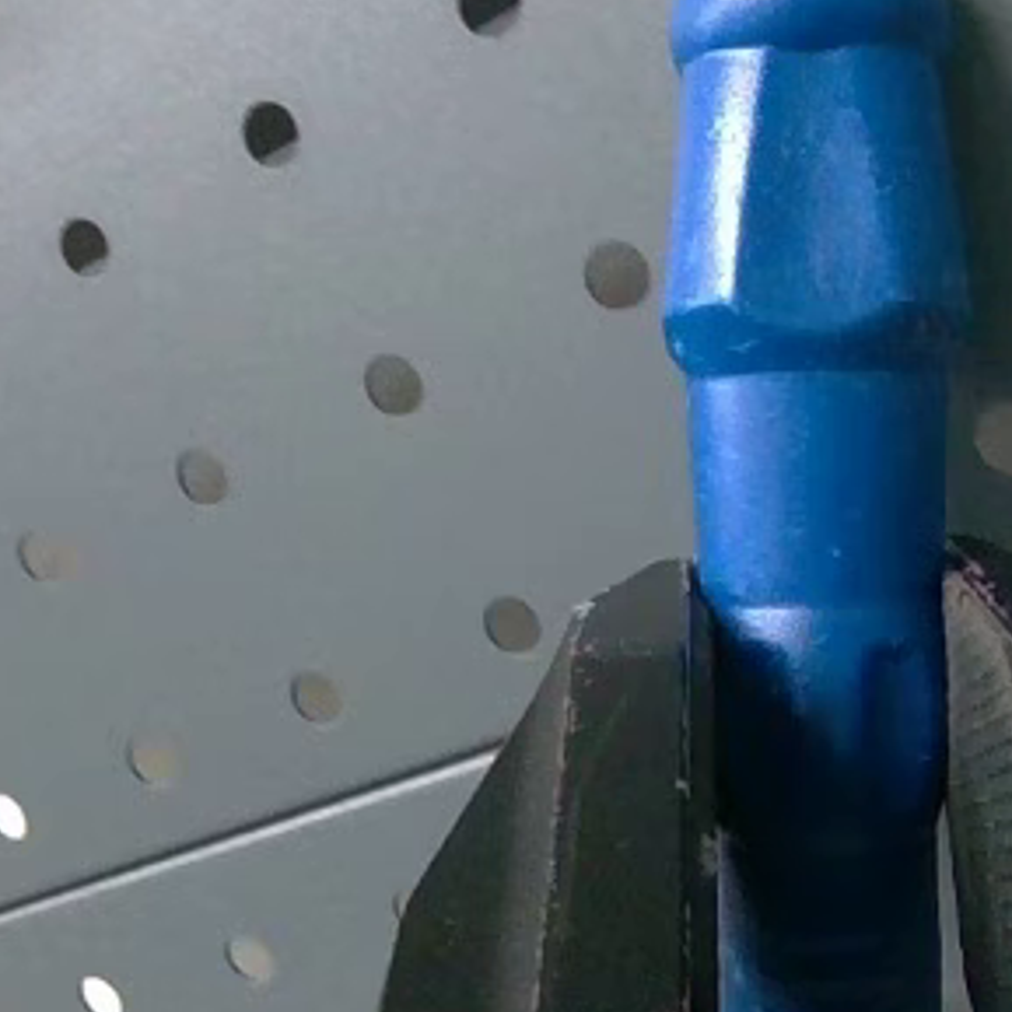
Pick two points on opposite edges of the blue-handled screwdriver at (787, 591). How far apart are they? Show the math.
Actual size ~ 1.6 cm
Endpoints: (702, 591), (940, 591)
Apparent size = 940 - 702 = 238 px
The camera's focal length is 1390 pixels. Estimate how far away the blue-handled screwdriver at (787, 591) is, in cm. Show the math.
Distance from the camera = focal length * actual size / apparent size = 1390 * 1.6 / 238 = 9.3 cm
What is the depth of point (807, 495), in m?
0.09
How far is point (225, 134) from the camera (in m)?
0.13
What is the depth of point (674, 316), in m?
0.09
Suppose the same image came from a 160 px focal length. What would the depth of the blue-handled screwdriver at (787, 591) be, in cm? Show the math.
Distance from the camera = focal length * actual size / apparent size = 160 * 1.6 / 238 = 1.1 cm
